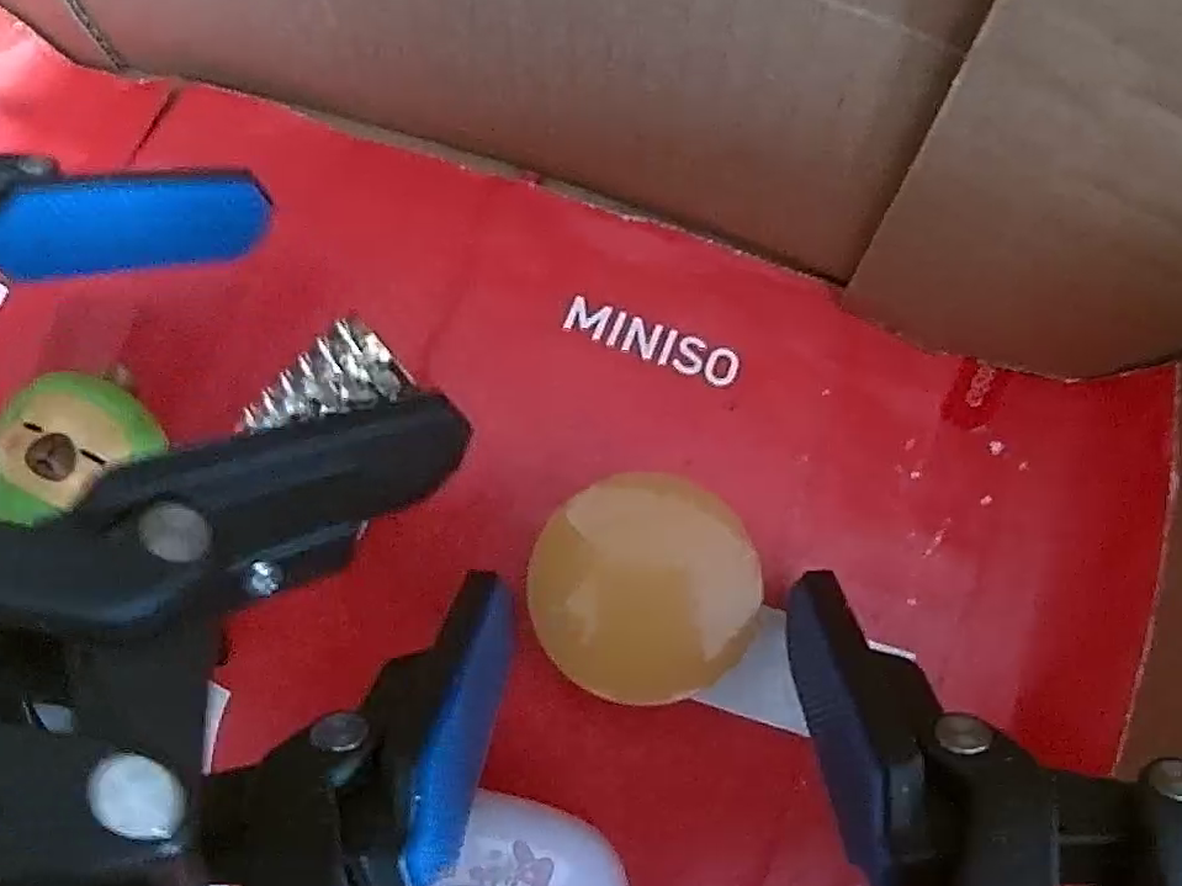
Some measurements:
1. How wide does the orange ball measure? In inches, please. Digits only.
1.5
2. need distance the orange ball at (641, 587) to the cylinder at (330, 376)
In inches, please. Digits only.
2.3
